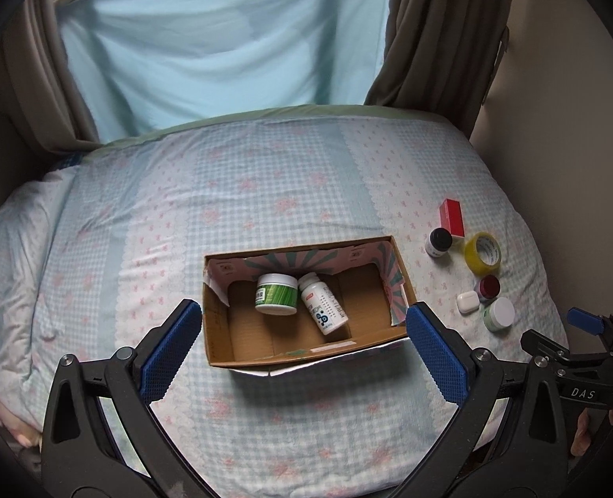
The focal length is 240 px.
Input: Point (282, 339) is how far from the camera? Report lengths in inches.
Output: 15.6 inches, roughly.
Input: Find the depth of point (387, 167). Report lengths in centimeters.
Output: 59.0 centimeters.
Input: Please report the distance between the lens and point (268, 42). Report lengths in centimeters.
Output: That's 62.9 centimeters.
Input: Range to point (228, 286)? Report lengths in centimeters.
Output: It's about 42.9 centimeters away.
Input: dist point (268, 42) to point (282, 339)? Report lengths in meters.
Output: roughly 0.928 meters
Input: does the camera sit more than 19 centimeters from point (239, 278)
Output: Yes.
